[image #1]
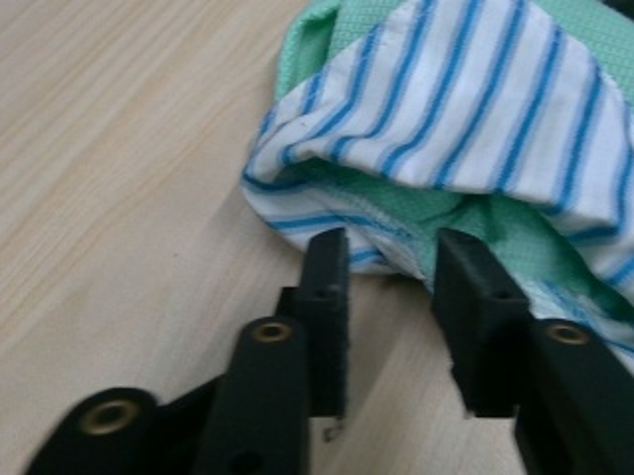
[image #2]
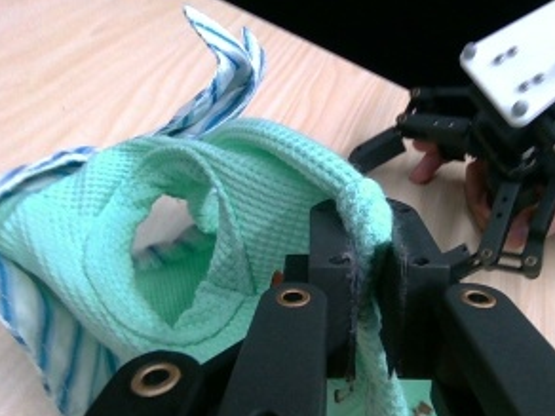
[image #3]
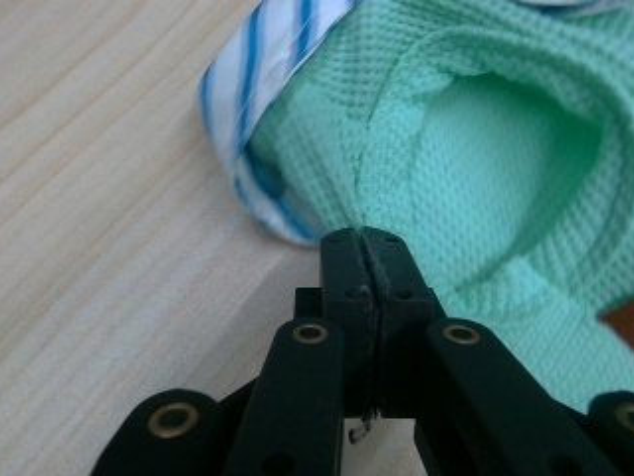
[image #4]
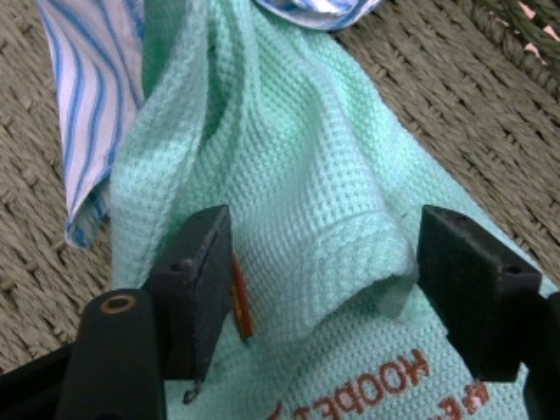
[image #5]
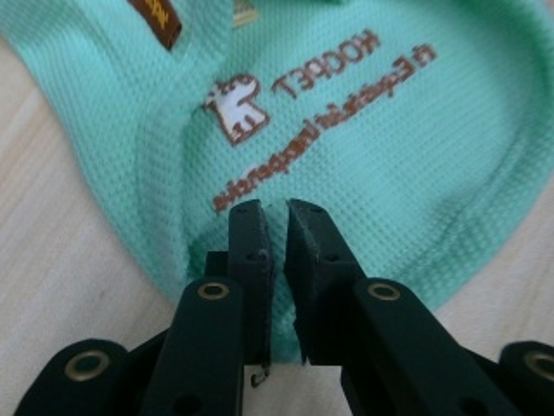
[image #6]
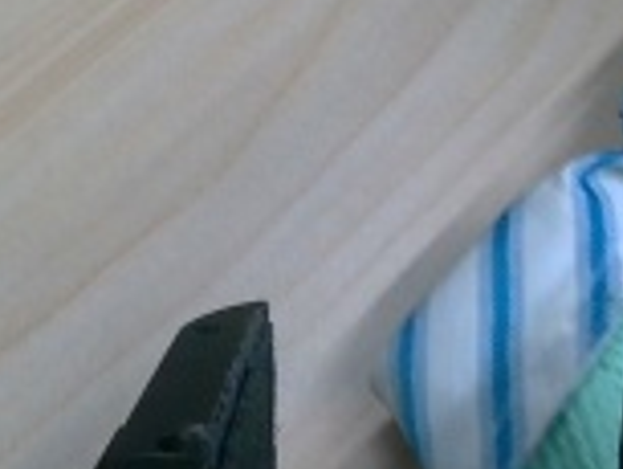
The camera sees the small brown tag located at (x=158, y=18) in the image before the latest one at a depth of 123 mm.
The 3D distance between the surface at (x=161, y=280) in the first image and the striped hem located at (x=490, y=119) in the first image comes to 110 mm.
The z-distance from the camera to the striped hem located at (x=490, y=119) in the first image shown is 116 mm.
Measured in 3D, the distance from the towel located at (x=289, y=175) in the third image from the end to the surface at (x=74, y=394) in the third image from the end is 64 mm.
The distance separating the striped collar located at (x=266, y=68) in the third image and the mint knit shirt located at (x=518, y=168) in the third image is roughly 66 mm.
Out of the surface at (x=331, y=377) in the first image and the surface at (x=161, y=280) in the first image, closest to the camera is the surface at (x=331, y=377) in the first image.
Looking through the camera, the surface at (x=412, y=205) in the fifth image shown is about 125 mm away.
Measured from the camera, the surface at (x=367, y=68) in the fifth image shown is 137 mm away.
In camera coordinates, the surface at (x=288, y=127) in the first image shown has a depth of 123 mm.
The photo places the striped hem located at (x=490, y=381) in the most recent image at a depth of 120 mm.
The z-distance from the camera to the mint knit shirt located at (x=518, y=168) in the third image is 102 mm.
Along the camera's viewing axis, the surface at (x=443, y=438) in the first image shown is 120 mm out.
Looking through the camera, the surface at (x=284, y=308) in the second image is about 69 mm away.
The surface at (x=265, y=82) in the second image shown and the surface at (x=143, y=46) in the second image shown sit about 97 mm from each other.
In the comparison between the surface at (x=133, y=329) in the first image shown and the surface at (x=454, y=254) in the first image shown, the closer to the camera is the surface at (x=454, y=254) in the first image shown.
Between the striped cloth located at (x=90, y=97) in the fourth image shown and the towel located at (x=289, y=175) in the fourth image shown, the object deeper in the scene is the striped cloth.
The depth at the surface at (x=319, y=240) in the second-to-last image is 81 mm.
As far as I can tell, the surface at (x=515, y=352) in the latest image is 120 mm from the camera.
